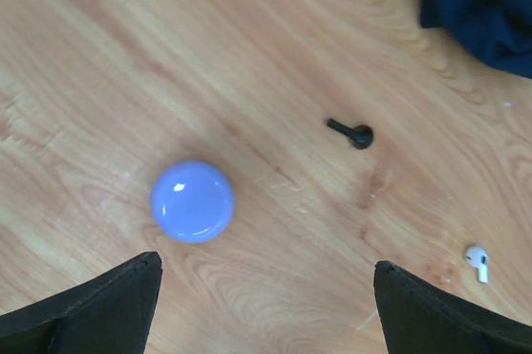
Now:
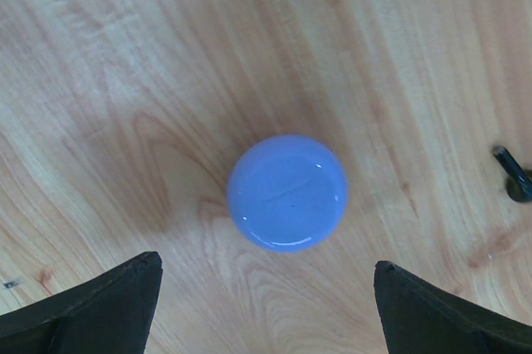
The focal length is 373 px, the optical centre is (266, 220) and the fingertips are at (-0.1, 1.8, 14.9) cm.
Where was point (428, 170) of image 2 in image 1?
[287, 152]
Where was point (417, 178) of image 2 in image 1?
[282, 160]
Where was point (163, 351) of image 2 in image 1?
[160, 352]
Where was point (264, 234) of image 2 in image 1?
[186, 231]
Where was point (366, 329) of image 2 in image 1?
[308, 285]
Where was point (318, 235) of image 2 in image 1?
[223, 220]
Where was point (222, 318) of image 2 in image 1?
[193, 311]
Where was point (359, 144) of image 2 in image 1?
[230, 154]
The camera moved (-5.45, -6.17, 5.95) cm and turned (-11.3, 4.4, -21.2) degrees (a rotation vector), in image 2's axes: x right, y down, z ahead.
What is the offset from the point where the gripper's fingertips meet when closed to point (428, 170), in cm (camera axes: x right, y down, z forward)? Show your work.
In image 1: (287, 152)
Lens distortion: small
Corrected for the turn = (287, 152) rotated by (11.3, -4.4, 21.2) degrees = (298, 82)
Disparity in x = 298 - 428 = -130 px
Pixels from centre = 298 - 266 = 32 px
Depth = (focal length × move right - pixels from centre × move ahead) / disparity = (373 × (-5.45) - 32 × 5.95) / (-130) = (-2032.85 - 190.4) / (-130) = -2223.25 / (-130) = 17.1 cm
Right of the camera = (x - centre x) × depth / focal length = (428 - 266) × 17.1 / 373 = 7.4 cm
Down from the camera = (y - centre y) × depth / focal length = (170 - 220) × 17.1 / 373 = -2.3 cm
From the fingertips = (right, down, depth) - fingertips = (7.4, -2.3, 17.1) - (-0.1, 1.8, 14.9) = (7.5, -4.1, 2.2) cm
Between the fingers? no
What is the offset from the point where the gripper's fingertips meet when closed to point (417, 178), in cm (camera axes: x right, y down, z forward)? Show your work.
In image 1: (282, 160)
Lens distortion: small
Corrected for the turn = (282, 160) rotated by (11.3, -4.4, 21.2) degrees = (290, 88)
Disparity in x = 290 - 417 = -127 px
Pixels from centre = 290 - 266 = 24 px
Depth = (focal length × move right - pixels from centre × move ahead) / disparity = (373 × (-5.45) - 24 × 5.95) / (-127) = (-2032.85 - 142.8) / (-127) = -2175.65 / (-127) = 17.1 cm
Right of the camera = (x - centre x) × depth / focal length = (417 - 266) × 17.1 / 373 = 6.9 cm
Down from the camera = (y - centre y) × depth / focal length = (178 - 220) × 17.1 / 373 = -1.9 cm
From the fingertips = (right, down, depth) - fingertips = (6.9, -1.9, 17.1) - (-0.1, 1.8, 14.9) = (7.0, -3.7, 2.2) cm
Between the fingers? no
